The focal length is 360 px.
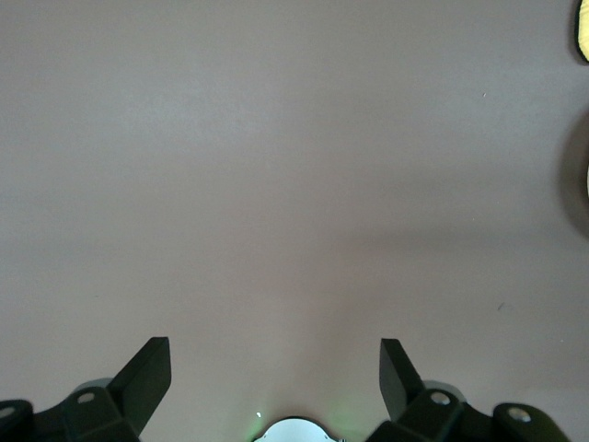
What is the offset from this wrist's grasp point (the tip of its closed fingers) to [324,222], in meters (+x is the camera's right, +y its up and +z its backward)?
(0.058, 0.067, -0.465)

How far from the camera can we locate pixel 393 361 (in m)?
0.129

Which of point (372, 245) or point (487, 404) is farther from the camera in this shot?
point (487, 404)

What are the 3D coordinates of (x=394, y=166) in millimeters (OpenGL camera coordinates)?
(164, 99, -602)

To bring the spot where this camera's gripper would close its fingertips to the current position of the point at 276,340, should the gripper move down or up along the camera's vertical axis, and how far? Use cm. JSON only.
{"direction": "down", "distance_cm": 15.9}

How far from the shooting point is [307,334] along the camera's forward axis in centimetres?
68.0

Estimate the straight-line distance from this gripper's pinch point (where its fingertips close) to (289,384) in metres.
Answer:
0.599

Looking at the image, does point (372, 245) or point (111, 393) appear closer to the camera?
point (111, 393)

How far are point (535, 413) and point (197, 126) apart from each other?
59.6cm

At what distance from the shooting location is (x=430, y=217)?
621mm

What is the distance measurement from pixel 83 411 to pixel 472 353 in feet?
2.375

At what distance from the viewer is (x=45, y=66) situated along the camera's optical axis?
0.588 m

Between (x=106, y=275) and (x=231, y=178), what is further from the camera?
(x=106, y=275)

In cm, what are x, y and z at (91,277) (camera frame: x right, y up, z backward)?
(-39.0, -10.0, -67.1)

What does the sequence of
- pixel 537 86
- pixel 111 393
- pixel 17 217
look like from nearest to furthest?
pixel 111 393, pixel 537 86, pixel 17 217

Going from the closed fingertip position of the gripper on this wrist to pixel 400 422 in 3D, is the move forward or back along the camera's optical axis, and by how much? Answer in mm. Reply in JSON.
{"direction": "back", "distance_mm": 66}

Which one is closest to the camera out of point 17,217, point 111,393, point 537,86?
point 111,393

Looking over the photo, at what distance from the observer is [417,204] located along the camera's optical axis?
0.616m

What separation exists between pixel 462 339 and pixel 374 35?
1.839 ft

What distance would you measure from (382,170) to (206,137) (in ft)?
0.995

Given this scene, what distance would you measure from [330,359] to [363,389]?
0.093m

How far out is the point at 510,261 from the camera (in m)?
0.634

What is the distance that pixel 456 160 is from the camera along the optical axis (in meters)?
0.597

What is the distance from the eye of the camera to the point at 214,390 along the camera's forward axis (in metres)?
0.717

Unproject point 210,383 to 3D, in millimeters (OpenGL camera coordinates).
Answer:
(-175, -318, -713)

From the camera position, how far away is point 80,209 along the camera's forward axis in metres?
0.642

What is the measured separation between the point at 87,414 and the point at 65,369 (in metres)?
0.782
